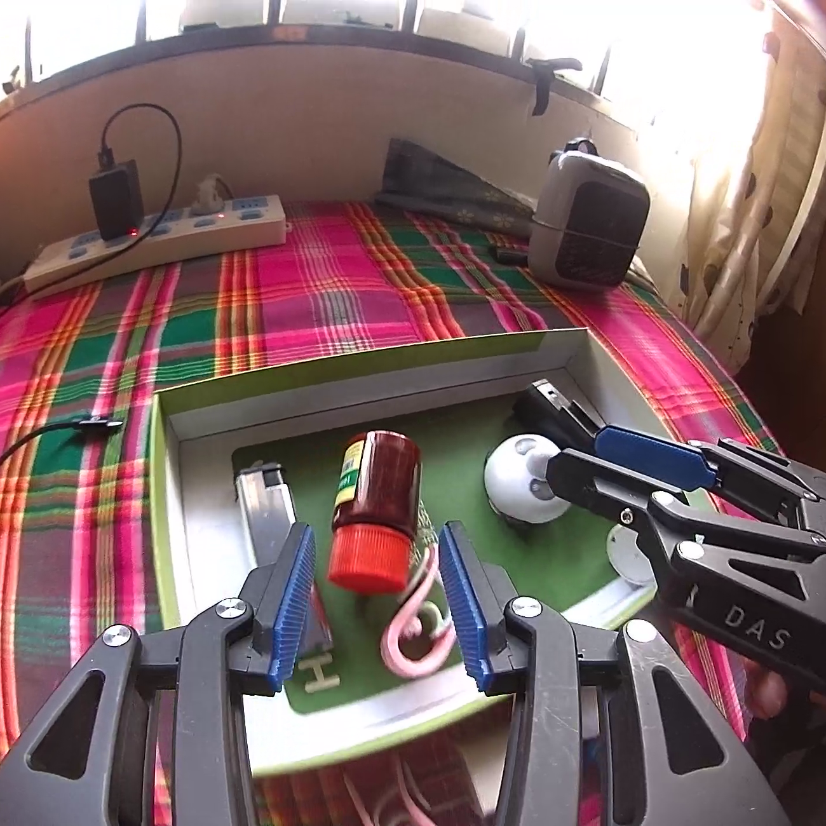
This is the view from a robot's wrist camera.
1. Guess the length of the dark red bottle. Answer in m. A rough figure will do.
0.06 m
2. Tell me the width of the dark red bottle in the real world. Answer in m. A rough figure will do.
0.03 m
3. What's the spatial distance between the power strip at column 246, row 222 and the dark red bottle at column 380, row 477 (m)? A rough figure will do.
0.26 m
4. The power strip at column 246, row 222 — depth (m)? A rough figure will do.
0.28 m
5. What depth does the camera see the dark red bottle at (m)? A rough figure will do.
0.14 m
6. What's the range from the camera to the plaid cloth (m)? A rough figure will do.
0.13 m
